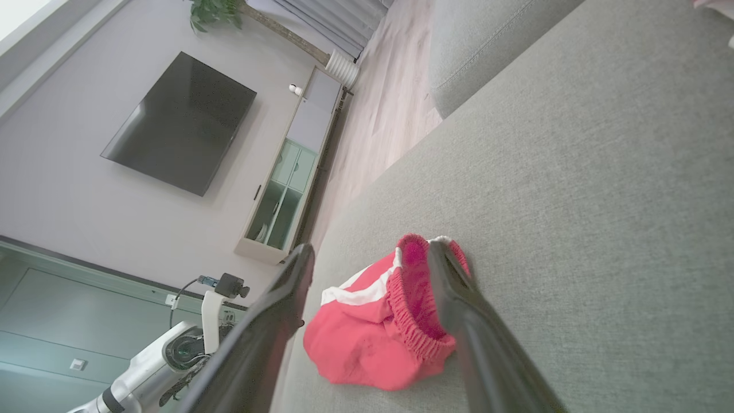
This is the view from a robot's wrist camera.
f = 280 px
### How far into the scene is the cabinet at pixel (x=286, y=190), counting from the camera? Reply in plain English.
The cabinet at pixel (x=286, y=190) lies at roughly 235.5 cm from the camera.

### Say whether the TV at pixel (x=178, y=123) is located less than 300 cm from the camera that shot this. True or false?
True.

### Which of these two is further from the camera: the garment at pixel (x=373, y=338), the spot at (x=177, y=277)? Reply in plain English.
Between the spot at (x=177, y=277) and the garment at pixel (x=373, y=338), the one that lies farther from the camera is the spot at (x=177, y=277).

